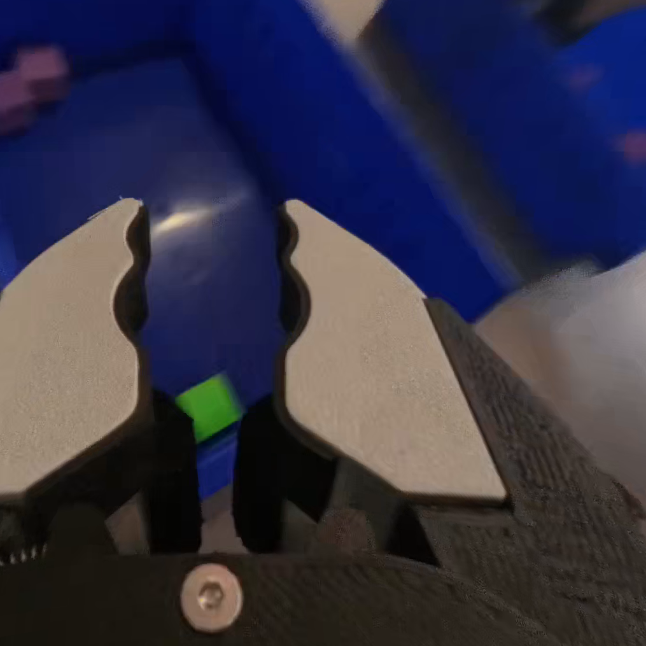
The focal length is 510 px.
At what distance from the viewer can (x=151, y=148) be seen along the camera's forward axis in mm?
312

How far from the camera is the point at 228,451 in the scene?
245 mm

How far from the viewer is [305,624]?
0.05m

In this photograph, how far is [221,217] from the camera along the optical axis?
32.3cm

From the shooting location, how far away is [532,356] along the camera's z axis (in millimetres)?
406

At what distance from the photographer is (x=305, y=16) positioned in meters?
0.28

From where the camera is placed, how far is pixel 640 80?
50.8cm

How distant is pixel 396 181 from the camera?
0.940 ft
